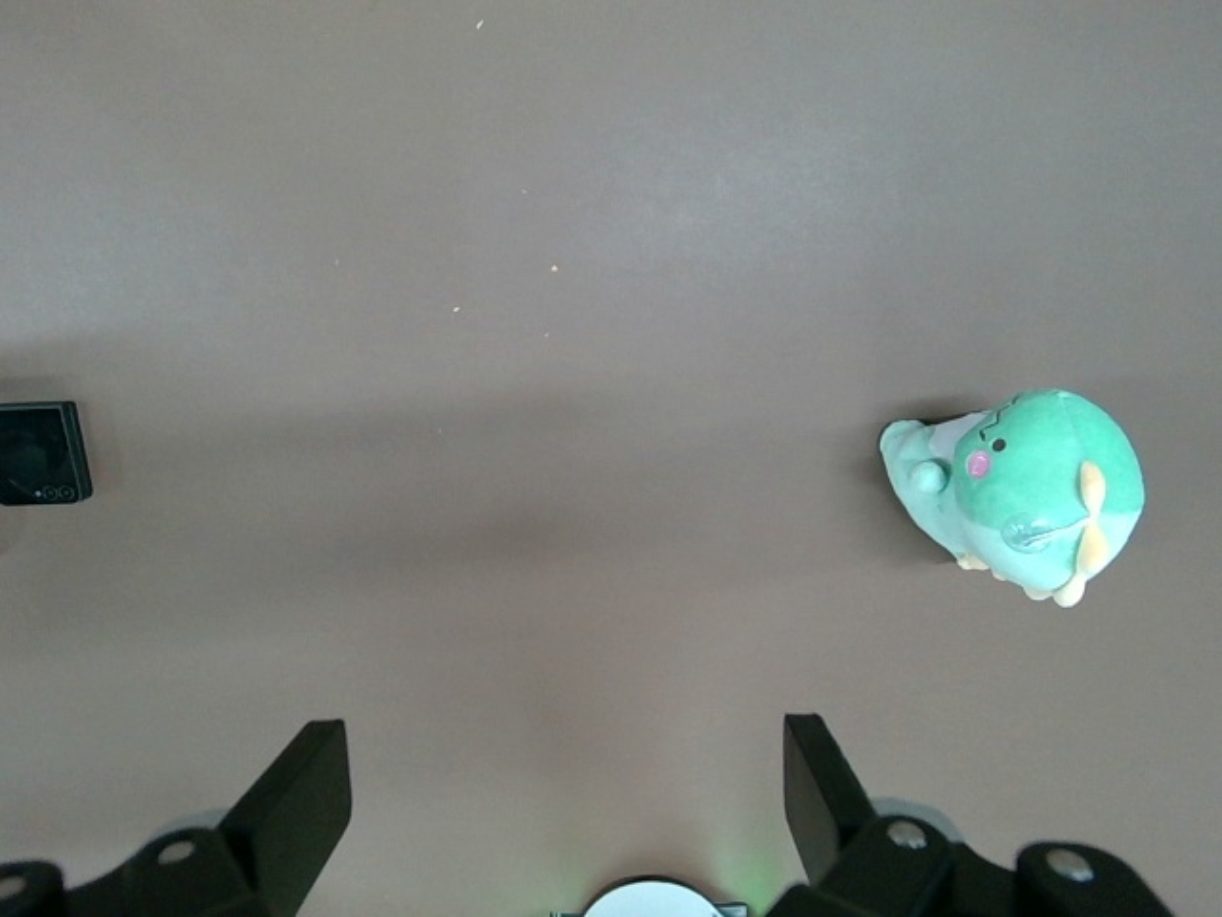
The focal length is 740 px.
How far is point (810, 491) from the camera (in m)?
0.604
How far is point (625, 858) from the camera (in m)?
0.697
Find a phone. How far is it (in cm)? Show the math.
Location: (44, 453)
Opposite edges: (46, 402), (46, 505)
Size in pixels = 505 - 402 = 103 px
True size ≈ 8.7 cm
Distance from the camera = focal length * true size / size in pixels = 740 * 8.7 / 103 = 62.5 cm
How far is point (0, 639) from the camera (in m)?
0.650
